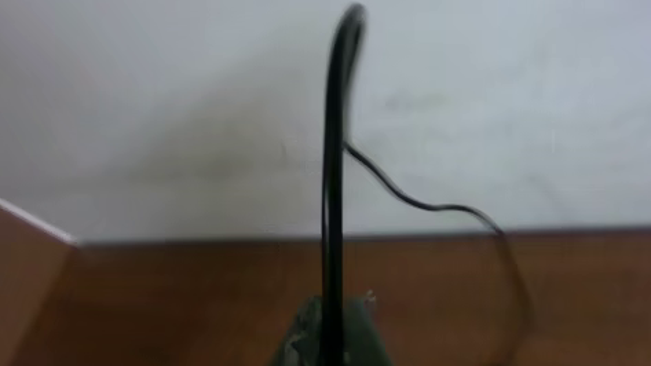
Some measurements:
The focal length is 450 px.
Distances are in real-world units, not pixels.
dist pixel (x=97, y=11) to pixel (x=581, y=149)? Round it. roughly 0.31 m
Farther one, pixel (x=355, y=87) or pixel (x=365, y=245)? pixel (x=365, y=245)
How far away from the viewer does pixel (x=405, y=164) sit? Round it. roughly 0.33 m
